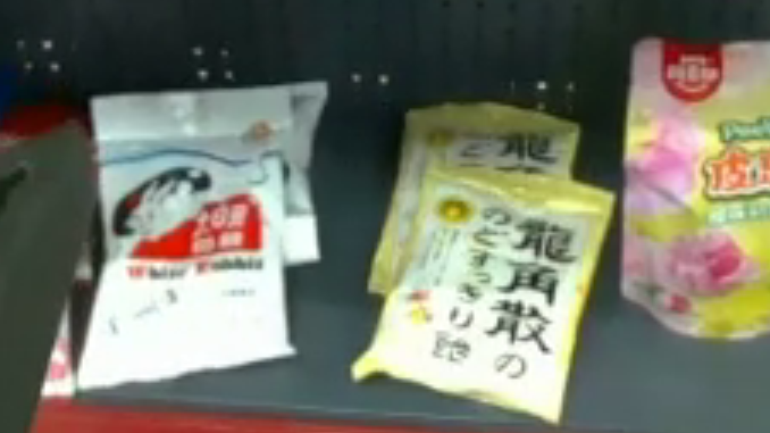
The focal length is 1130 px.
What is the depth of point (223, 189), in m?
0.783
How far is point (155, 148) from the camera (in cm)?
80.3
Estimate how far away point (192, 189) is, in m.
0.783
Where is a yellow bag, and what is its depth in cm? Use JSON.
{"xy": [482, 315], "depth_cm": 73.5}
